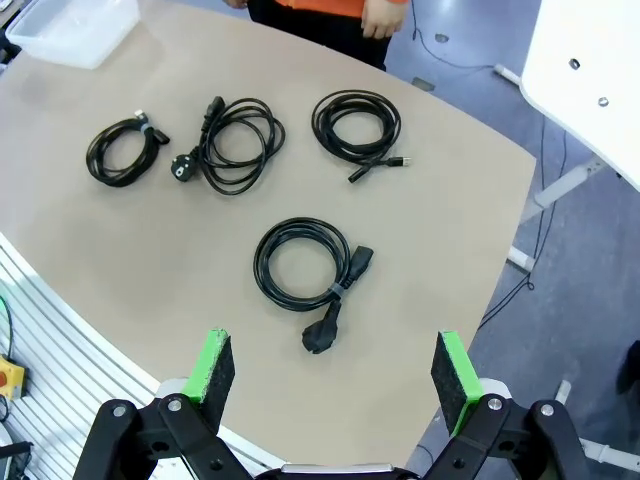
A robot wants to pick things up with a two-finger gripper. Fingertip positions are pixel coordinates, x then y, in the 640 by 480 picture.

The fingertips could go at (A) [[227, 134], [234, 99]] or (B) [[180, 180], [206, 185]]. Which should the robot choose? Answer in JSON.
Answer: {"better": "A", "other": "misses"}

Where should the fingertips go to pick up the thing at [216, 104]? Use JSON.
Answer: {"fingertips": [[197, 138], [222, 143]]}

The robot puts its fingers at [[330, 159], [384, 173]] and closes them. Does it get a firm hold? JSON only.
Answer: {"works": false, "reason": "slips"}

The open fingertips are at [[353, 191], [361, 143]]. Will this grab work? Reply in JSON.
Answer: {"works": true}

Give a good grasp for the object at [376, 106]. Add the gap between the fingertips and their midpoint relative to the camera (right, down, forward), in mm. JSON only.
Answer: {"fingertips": [[327, 161], [350, 138]], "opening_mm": 52, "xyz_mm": [26, -144, 524]}

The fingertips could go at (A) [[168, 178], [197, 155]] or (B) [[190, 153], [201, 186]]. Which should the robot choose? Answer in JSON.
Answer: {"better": "A", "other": "blocked"}

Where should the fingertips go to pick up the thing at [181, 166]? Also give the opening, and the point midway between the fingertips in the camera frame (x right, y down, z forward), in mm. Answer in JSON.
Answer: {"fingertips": [[172, 184], [202, 161]], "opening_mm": 56, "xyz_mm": [-198, -110, 507]}

